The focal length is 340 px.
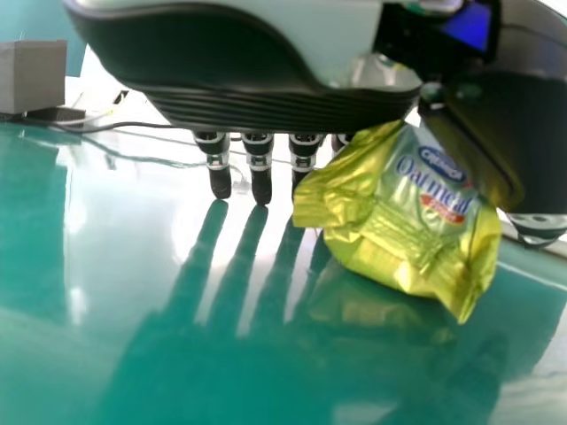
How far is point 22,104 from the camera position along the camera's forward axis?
1.249 feet

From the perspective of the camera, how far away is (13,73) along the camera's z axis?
34.9 centimetres

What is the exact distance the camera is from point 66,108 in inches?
18.70

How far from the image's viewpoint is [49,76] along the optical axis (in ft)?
1.339
